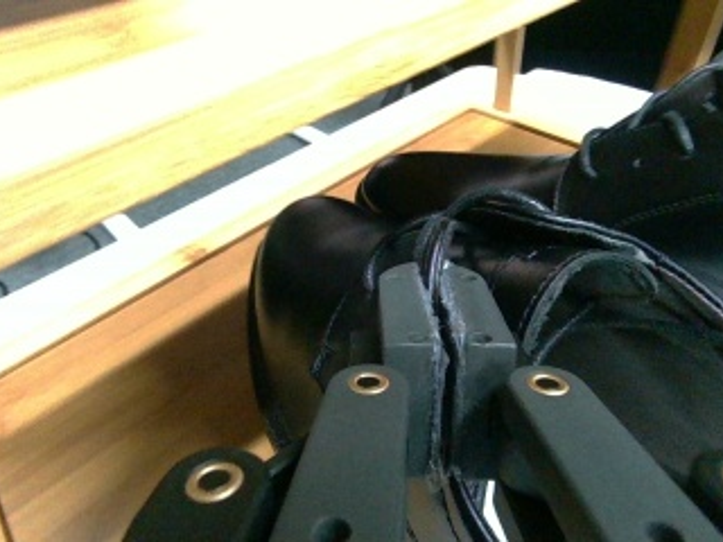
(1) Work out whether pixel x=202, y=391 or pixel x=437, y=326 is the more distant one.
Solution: pixel x=202, y=391
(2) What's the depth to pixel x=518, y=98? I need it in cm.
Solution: 46.0 cm
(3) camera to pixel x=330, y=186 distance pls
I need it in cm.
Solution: 38.7 cm
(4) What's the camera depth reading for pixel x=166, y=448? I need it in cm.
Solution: 24.0 cm
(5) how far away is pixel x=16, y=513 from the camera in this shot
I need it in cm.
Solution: 22.5 cm
